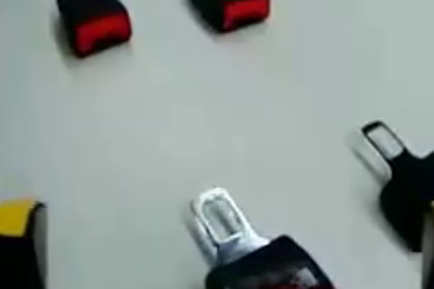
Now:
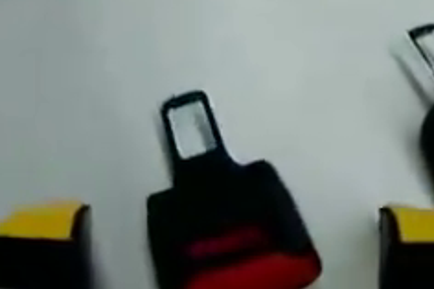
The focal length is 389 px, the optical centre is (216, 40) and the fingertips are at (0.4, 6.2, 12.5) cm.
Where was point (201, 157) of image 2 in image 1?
[233, 240]
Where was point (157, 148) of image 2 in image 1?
[192, 241]
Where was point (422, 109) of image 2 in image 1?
[377, 185]
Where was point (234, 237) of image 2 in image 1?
[282, 286]
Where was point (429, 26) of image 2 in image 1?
[375, 123]
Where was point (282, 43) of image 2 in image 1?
[263, 143]
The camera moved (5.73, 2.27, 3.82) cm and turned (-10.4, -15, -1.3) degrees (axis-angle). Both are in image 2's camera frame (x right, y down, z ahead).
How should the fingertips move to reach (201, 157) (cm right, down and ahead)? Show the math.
Match in image 1: (233, 240)
Lens distortion: significant, but it mostly cancels in the depth
With the camera's turn undone = (233, 240) rotated by (10.4, 15, 1.3) degrees = (330, 165)
Parallax in x = 330 - 201 = 129 px
Pixels from centre = 330 - 216 = 114 px
Depth = (focal length × move right - pixels from centre × move ahead) / parallax = (389 × 5.73 - 114 × 3.82) / 129 = (2228.97 - 435.48) / 129 = 1793.49 / 129 = 13.9 cm
Right of the camera = (x - centre x) × depth / focal length = (201 - 216) × 13.9 / 389 = -0.5 cm
Down from the camera = (y - centre y) × depth / focal length = (157 - 40) × 13.9 / 389 = 4.2 cm
From the fingertips = (right, down, depth) - fingertips = (-0.5, 4.2, 13.9) - (0.4, 6.2, 12.5) = (-0.9, -2.0, 1.4) cm
Between the fingers? no
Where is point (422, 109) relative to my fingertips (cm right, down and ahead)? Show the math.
Match in image 1: (377, 185)
Lens distortion: significant, but it mostly cancels in the depth
With the camera's turn undone = (377, 185) rotated by (10.4, 15, 1.3) degrees = (497, 130)
Parallax in x = 497 - 422 = 75 px
Pixels from centre = 497 - 216 = 281 px
Depth = (focal length × move right - pixels from centre × move ahead) / parallax = (389 × 5.73 - 281 × 3.82) / 75 = (2228.97 - 1073.42) / 75 = 1155.55 / 75 = 15.4 cm
Right of the camera ≈ 9.1 cm
Down from the camera ≈ 3.1 cm
From the fingertips = (right, down, depth) - fingertips = (9.1, 3.1, 15.4) - (0.4, 6.2, 12.5) = (8.7, -3.1, 2.9) cm
Between the fingers? no
